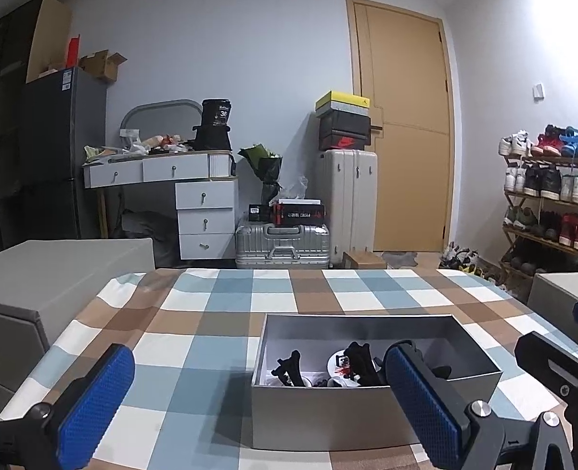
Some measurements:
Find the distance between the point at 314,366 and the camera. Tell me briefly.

Somewhere near 25.7 centimetres.

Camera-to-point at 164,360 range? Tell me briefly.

The camera is 26.5 centimetres from the point at 164,360.

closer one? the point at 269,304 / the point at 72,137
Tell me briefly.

That would be the point at 269,304.

